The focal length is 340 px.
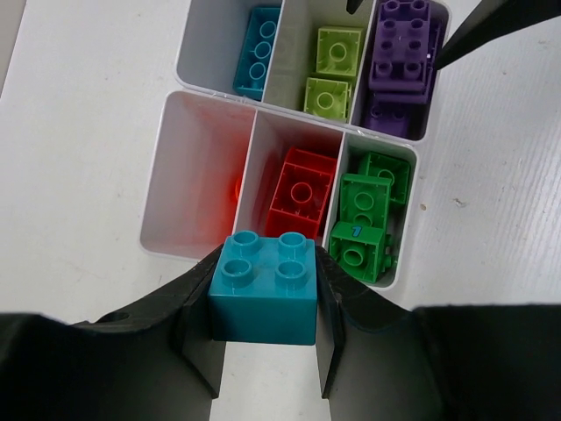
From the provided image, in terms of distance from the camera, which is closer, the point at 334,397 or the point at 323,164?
the point at 334,397

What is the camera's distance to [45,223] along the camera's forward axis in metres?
0.38

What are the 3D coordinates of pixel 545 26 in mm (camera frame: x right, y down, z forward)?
(206, -148, 267)

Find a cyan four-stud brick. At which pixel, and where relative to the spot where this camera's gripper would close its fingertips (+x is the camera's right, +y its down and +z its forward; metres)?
(263, 285), offset (0.000, 0.004, -0.050)

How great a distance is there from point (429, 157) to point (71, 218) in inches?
14.33

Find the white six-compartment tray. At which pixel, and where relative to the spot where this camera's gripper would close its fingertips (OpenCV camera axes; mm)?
[166, 175], offset (-63, -40, 54)

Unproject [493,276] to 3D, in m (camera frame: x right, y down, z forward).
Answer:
(0.165, 0.048, 0.266)

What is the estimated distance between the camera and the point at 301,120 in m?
0.20

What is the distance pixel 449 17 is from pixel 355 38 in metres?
0.06

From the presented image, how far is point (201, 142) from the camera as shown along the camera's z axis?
9.11 inches

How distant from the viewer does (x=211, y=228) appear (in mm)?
269

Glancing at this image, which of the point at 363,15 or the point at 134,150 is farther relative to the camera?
the point at 134,150

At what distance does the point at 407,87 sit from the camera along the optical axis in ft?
0.71

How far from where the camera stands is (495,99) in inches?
10.74

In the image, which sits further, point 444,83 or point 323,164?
point 444,83

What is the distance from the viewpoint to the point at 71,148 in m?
0.37

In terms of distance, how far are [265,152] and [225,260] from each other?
117 millimetres

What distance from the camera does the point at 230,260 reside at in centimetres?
11.1

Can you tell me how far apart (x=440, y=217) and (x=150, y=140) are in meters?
0.28
